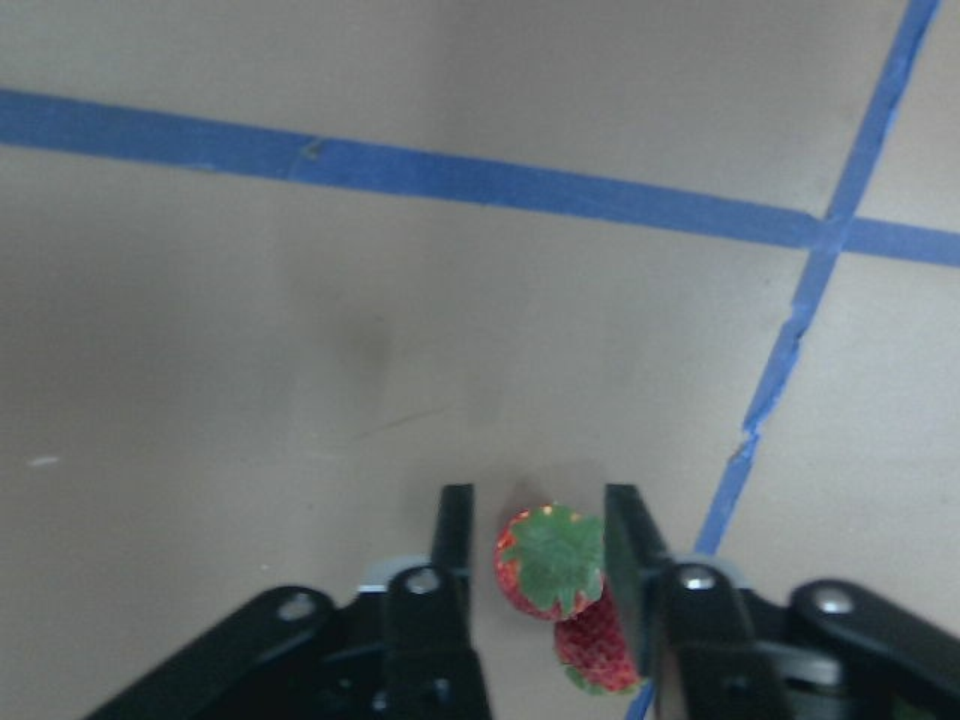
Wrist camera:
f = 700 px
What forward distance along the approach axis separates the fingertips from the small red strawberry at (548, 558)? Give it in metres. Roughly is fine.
0.02m

